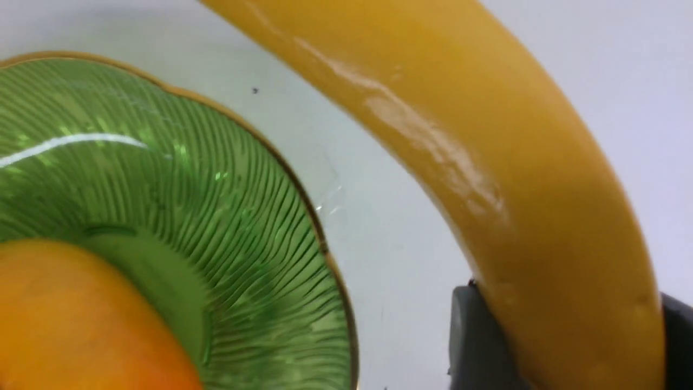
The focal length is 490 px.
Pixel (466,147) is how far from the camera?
7.3 cm
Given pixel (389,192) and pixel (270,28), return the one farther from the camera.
pixel (389,192)
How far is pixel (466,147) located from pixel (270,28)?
3.3 cm
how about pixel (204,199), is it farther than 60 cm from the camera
no
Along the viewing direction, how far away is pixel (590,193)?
7.4 cm
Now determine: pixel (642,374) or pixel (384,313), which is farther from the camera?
pixel (384,313)
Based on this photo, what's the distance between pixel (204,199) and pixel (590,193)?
18.9 cm
